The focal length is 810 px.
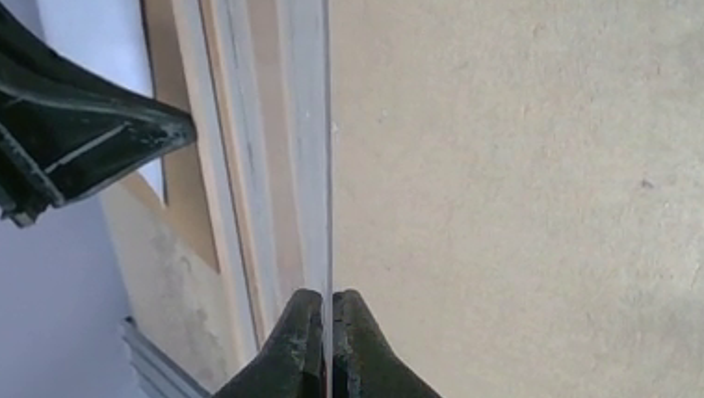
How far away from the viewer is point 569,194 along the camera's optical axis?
0.760 ft

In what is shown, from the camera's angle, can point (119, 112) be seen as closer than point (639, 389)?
No

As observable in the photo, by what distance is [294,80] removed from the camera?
35.3 cm

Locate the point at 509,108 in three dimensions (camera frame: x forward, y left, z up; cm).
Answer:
(24.2, -4.7, 2.7)

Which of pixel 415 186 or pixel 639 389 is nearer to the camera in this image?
pixel 639 389

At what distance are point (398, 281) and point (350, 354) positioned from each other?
224 mm

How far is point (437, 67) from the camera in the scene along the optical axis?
265mm

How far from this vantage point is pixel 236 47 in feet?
1.281

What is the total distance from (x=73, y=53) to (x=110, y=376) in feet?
1.173

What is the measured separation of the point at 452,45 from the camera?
0.256m

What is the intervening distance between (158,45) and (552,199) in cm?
31.4

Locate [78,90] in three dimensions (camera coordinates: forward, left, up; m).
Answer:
(0.398, 0.136, 0.054)

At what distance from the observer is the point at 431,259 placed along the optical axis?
11.95 inches

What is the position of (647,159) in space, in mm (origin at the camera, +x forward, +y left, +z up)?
(205, -74, 10)

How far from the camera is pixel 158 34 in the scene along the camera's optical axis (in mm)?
476

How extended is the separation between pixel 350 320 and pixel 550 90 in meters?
0.127

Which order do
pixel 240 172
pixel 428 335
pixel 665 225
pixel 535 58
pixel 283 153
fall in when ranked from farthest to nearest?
pixel 240 172 > pixel 283 153 > pixel 428 335 > pixel 535 58 > pixel 665 225

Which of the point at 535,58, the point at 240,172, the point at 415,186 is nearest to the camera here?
the point at 535,58

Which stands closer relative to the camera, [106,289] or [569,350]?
[569,350]

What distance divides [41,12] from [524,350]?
61.5 centimetres

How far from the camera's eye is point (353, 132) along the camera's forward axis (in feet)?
1.063

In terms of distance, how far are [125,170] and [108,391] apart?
503mm

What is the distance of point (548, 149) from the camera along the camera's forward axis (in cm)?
23.3
